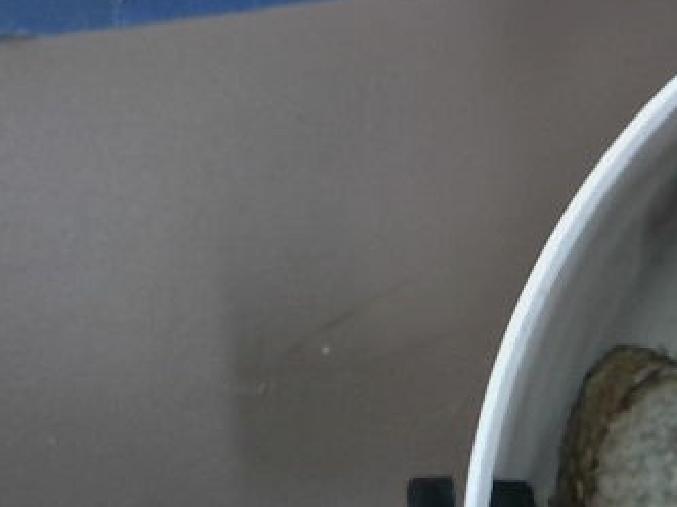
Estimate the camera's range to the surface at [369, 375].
0.181 m
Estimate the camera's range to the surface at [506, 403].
0.170 m
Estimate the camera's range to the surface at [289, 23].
0.168 m
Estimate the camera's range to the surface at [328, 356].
0.180 m
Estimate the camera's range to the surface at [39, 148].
0.169 m
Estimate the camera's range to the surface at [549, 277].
0.173 m
